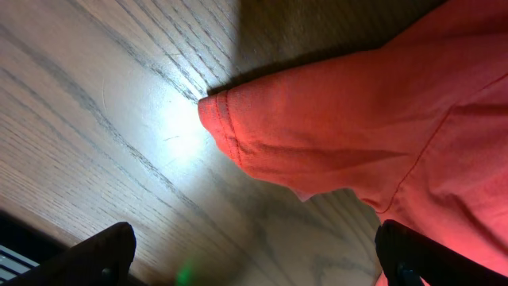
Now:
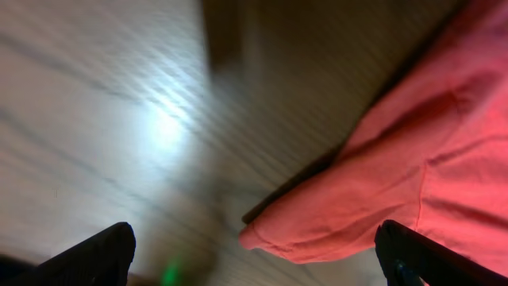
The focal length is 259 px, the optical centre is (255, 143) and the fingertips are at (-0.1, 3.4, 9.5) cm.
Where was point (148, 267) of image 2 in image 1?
[167, 262]
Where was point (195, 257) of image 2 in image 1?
[214, 259]
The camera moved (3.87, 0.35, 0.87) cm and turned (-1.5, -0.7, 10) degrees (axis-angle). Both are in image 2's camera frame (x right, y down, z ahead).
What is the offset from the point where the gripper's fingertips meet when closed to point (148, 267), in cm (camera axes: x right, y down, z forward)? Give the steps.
Same point in image 1: (167, 262)
Lens distortion: small
Without the rotation = (167, 262) rotated by (1.5, 0.7, -10) degrees = (193, 266)
Disparity in x = 193 - 148 = 45 px
Pixels from centre = 193 - 255 = -62 px
Depth = (focal length × move right - pixels from centre × move ahead) / disparity = (259 × 3.87 - (-62) × 0.87) / 45 = (1002.33 - (-53.94)) / 45 = 1056.27 / 45 = 23.5 cm
Right of the camera ≈ -9.9 cm
Down from the camera ≈ 11.4 cm
Offset = (right, down, depth) - fingertips = (-9.9, 11.4, 23.5) - (-0.1, 3.4, 9.5) = (-9.8, 8.0, 14.0) cm
Between the fingers? no
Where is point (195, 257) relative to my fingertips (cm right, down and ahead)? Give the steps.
Same point in image 1: (214, 259)
Lens distortion: small
Without the rotation = (214, 259) rotated by (1.5, 0.7, -10) degrees = (238, 256)
Disparity in x = 238 - 195 = 43 px
Pixels from centre = 238 - 255 = -17 px
Depth = (focal length × move right - pixels from centre × move ahead) / disparity = (259 × 3.87 - (-17) × 0.87) / 43 = (1002.33 - (-14.79)) / 43 = 1017.12 / 43 = 23.7 cm
Right of the camera = (x - centre x) × depth / focal length = (195 - 255) × 23.7 / 259 = -5.5 cm
Down from the camera = (y - centre y) × depth / focal length = (257 - 143) × 23.7 / 259 = 10.4 cm
Offset = (right, down, depth) - fingertips = (-5.5, 10.4, 23.7) - (-0.1, 3.4, 9.5) = (-5.4, 7.0, 14.2) cm
Between the fingers? no
